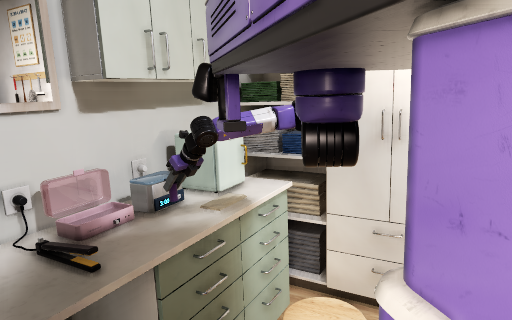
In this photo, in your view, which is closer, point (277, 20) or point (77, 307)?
point (277, 20)

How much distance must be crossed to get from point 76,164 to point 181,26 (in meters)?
0.72

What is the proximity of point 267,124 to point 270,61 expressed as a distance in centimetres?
64.6

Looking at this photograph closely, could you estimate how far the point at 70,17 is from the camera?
1.28 metres

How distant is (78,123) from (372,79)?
1352mm

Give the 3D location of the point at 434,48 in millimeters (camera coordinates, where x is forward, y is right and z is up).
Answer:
(178, 88, 55)

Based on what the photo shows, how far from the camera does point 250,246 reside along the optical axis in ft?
5.11

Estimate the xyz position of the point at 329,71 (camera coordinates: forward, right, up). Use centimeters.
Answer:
(69.3, 14.2, 17.1)

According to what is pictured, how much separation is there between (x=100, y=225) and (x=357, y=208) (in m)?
1.30

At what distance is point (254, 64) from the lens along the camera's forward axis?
0.52m

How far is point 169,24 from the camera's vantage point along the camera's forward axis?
4.894 feet

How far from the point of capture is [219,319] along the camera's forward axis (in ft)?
4.31

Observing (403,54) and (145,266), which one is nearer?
(403,54)

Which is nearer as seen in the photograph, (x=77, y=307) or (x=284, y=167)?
(x=77, y=307)

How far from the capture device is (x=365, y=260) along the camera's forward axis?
1977mm

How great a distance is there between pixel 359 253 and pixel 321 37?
188.8 cm

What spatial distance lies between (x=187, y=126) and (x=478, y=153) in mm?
1841

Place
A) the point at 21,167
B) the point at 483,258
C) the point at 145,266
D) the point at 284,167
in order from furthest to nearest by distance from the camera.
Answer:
the point at 284,167
the point at 21,167
the point at 145,266
the point at 483,258

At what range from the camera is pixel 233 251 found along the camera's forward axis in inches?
56.70

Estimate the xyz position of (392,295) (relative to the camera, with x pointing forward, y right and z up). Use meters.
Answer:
(0.212, 0.081, -0.080)

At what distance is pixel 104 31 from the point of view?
122.8 centimetres

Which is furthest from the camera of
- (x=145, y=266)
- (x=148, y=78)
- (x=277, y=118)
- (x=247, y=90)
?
(x=247, y=90)

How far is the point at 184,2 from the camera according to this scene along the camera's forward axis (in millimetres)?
1562
